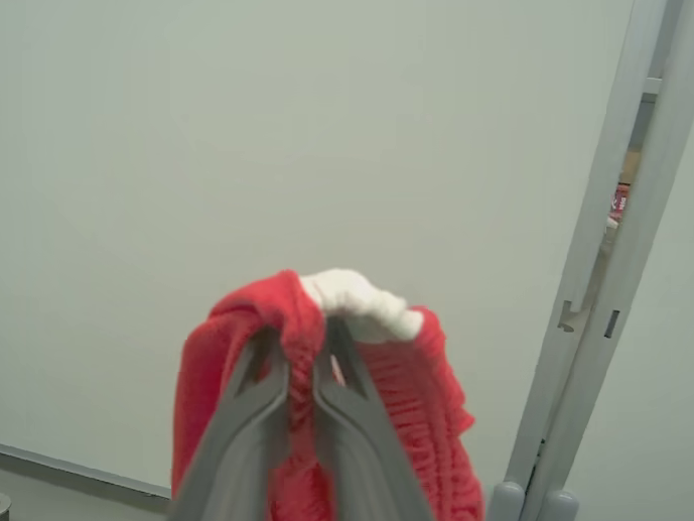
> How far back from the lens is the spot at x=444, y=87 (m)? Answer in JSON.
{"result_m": 0.597}
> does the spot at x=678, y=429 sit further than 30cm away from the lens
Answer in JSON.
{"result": true}
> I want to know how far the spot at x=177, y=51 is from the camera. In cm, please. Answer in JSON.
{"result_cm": 61.8}
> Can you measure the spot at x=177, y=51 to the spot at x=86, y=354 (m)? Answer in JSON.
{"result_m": 0.480}
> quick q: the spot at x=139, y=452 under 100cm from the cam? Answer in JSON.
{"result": true}
